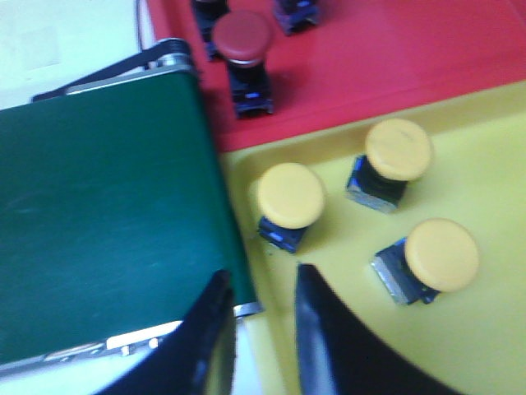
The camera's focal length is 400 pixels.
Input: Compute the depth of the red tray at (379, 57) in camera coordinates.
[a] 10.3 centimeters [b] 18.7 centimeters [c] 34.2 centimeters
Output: [c] 34.2 centimeters
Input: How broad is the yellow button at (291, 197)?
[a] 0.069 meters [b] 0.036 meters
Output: [b] 0.036 meters
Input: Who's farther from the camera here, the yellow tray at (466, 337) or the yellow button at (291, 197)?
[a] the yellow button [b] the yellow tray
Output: [b] the yellow tray
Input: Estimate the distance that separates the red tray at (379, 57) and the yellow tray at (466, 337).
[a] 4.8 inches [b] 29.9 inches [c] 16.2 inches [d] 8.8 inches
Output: [d] 8.8 inches
